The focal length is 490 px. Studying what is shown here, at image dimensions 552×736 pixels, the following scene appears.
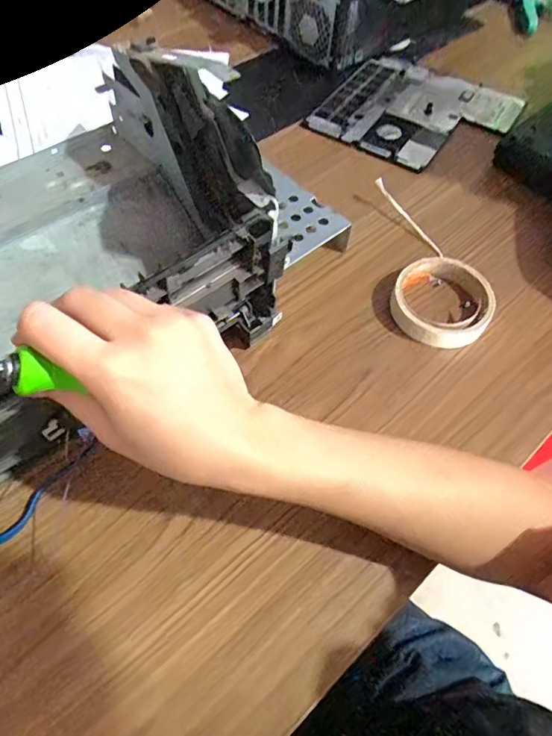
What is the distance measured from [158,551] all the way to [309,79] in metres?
0.63

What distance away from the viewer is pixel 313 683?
298 mm

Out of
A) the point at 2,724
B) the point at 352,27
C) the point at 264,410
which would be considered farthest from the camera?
the point at 352,27

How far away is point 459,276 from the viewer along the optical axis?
460 mm

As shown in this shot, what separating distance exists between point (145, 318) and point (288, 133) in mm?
469

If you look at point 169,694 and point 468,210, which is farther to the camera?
point 468,210

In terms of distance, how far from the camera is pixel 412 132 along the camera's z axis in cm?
58.7

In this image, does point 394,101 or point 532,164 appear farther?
point 394,101

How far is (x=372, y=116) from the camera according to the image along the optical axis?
603 mm

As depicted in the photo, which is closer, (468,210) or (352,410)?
(352,410)

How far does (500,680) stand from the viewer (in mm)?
471

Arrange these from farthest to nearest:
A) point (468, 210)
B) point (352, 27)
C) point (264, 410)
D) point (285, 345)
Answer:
1. point (352, 27)
2. point (468, 210)
3. point (285, 345)
4. point (264, 410)

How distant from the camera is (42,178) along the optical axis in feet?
1.28

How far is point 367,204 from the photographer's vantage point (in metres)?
0.53

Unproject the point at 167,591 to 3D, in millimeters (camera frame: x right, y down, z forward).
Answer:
(-71, 146, 321)

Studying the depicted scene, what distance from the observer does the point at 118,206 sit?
0.39 m

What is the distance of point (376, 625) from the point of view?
0.32 meters

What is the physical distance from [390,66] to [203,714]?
745 mm

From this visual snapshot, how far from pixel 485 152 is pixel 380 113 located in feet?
0.46

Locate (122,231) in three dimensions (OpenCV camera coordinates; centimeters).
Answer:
(-12.2, -10.9, 39.0)

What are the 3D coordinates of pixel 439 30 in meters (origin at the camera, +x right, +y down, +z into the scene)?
(0.228, -0.471, 0.685)

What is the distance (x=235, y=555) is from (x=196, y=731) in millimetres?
97

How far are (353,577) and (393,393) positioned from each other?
15.3cm
